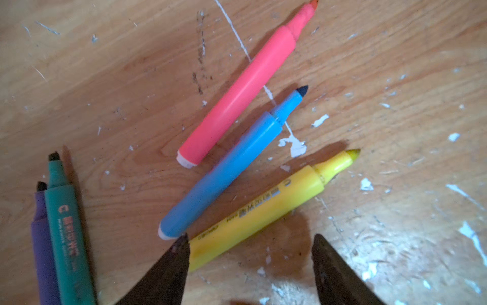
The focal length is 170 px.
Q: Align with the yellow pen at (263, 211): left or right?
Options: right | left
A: right
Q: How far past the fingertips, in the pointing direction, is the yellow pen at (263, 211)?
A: 0.011 m
